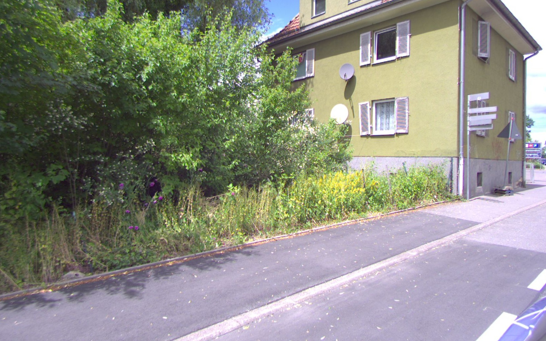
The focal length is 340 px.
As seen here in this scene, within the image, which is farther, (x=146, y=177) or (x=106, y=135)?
(x=146, y=177)

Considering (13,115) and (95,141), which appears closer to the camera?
(13,115)

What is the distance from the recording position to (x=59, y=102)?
17.4 ft

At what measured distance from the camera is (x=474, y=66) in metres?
12.5

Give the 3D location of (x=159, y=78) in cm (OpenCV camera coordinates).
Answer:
(-186, -144, 539)

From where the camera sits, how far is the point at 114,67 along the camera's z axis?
5.16m

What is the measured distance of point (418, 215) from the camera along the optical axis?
334 inches

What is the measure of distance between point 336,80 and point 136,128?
10924 mm

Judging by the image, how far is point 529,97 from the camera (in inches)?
701

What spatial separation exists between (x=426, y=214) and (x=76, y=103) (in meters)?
7.99

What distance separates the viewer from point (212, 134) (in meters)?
6.62

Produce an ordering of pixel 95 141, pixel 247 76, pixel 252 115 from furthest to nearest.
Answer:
pixel 252 115
pixel 247 76
pixel 95 141

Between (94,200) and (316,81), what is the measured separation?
13.0 metres

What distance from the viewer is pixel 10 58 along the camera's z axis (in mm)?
4342

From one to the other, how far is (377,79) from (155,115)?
34.0 feet

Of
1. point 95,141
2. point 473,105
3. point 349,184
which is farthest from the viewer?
point 473,105

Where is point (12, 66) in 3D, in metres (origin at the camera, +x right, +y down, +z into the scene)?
(-3.72, -1.43, 4.59)

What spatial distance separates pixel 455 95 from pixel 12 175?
40.3 feet

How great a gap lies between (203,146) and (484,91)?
31.2ft

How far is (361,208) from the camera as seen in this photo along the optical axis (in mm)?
8180

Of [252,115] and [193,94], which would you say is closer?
[193,94]

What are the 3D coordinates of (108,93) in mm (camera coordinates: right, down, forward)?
(-2602, -1175, 5193)

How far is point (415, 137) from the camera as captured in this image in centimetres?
1269
